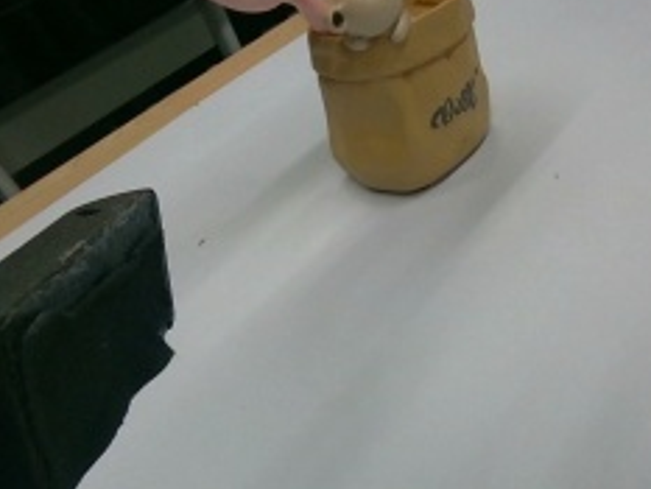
The camera sees the spot at pixel column 300, row 303 at a depth of 25.8 cm.
Looking through the camera, the spot at pixel column 635, row 384 is about 17.7 cm away.
The spot at pixel column 465, row 364 lies at roughly 20.5 cm from the camera.
The estimated depth of the spot at pixel column 420, row 370 from the camera is 21.0 cm.
The spot at pixel column 155, row 448 has a depth from the camera of 22.4 cm.
Between the spot at pixel column 155, row 448 and the spot at pixel column 635, row 384, the distance is 16.6 cm.
In terms of distance to the camera, between the spot at pixel column 529, row 238 and the spot at pixel column 62, row 350 the larger belongs to the spot at pixel column 529, row 238.
